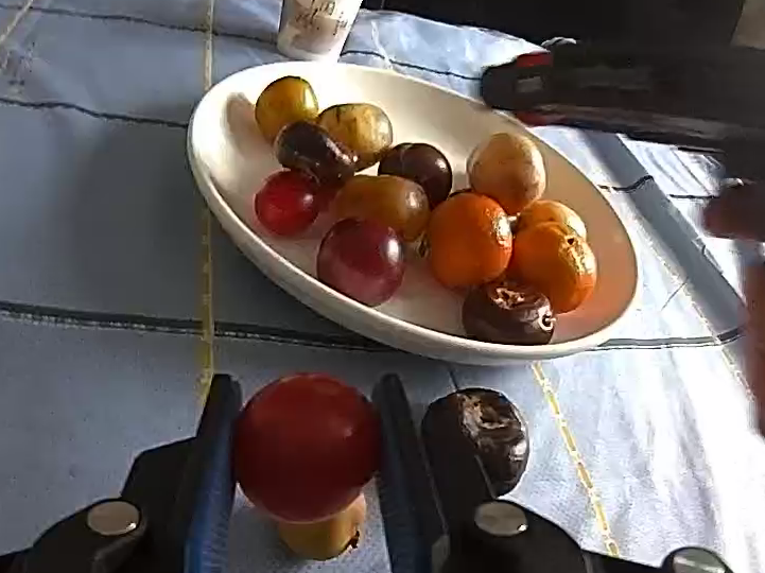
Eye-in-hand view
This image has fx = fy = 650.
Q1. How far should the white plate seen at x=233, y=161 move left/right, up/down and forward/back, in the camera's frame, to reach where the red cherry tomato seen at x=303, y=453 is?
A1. Right by 0.037 m, down by 0.075 m, back by 0.241 m.

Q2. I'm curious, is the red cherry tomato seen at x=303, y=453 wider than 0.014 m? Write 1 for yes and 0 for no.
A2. 1

